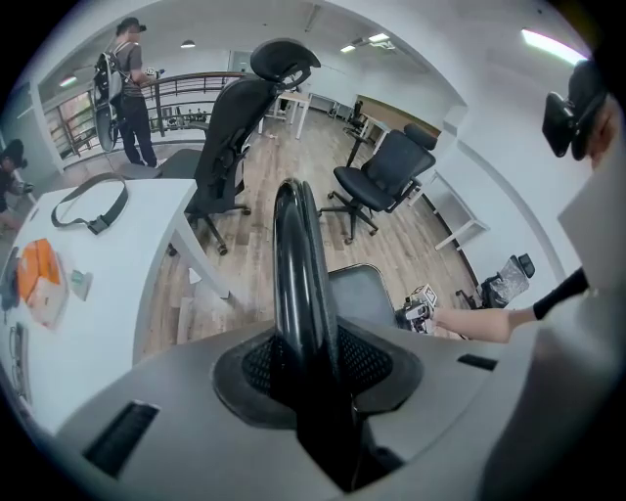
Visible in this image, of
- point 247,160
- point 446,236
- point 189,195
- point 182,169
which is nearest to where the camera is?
point 189,195

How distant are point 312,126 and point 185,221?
166.31 inches

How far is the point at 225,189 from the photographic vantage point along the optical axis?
26.55 inches

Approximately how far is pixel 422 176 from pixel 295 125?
310.0cm

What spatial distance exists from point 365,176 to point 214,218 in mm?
1388

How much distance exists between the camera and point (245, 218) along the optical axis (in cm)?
115.9

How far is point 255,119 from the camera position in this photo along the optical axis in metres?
0.559

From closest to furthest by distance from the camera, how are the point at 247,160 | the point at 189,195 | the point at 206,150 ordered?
the point at 189,195 → the point at 206,150 → the point at 247,160

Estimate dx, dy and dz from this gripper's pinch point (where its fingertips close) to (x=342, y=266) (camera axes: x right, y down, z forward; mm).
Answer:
(244, 115, 1076)

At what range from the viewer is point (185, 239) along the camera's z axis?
1.018 feet

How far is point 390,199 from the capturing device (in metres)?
1.159

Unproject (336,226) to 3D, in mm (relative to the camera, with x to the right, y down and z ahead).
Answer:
(243, -191, 1420)

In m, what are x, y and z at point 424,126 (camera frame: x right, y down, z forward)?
(2.583, -2.736, 2.314)

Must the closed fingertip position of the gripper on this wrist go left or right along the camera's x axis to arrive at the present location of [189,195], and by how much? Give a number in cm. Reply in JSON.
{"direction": "left", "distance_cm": 25.9}

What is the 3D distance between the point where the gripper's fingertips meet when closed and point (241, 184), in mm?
929

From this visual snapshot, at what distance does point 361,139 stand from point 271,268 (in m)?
1.221

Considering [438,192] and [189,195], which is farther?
[438,192]

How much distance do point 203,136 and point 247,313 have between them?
256.0 cm

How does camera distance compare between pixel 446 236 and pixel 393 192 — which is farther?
pixel 446 236

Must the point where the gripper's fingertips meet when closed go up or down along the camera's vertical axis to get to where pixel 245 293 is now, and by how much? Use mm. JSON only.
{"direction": "down", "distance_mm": 245}

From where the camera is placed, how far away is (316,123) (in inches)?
139.07

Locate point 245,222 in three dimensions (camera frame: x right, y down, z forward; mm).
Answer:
(-540, -192, 1142)

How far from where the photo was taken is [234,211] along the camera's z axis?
3.819 feet

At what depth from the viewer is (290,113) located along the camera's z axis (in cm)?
329.2

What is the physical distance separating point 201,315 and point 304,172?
182.9 centimetres

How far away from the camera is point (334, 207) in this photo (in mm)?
1372

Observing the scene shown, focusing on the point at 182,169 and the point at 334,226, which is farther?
the point at 334,226
